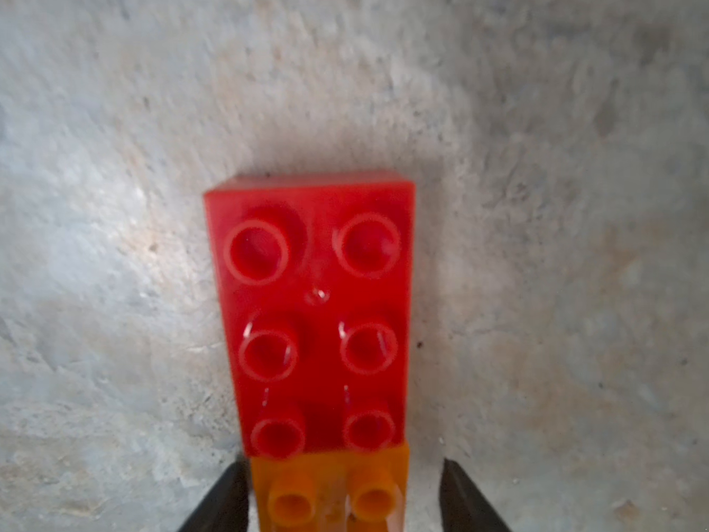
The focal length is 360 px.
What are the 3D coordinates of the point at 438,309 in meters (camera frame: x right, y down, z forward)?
(0.020, 0.010, 0.086)

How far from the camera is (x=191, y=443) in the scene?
9.0 cm

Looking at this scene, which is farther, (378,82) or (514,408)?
(514,408)

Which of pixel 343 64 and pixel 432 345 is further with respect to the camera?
pixel 432 345

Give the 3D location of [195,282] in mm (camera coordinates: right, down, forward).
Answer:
(-36, 4, 78)

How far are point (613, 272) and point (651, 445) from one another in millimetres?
56

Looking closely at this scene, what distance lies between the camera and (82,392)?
8.3cm

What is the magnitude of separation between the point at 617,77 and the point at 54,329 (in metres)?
0.131

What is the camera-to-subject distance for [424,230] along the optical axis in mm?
79

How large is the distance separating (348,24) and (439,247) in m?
0.046

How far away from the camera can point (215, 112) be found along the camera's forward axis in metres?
0.069

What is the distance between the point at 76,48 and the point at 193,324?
54 mm

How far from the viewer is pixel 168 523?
0.098m

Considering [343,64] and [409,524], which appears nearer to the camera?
[343,64]

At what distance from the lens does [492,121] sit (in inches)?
2.96

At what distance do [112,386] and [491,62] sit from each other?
0.353 ft

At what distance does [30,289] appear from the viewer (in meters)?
0.075

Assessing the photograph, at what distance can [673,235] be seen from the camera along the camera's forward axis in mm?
88

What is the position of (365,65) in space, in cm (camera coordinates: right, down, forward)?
(0.2, -3.6, 6.9)

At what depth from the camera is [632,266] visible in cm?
8.9
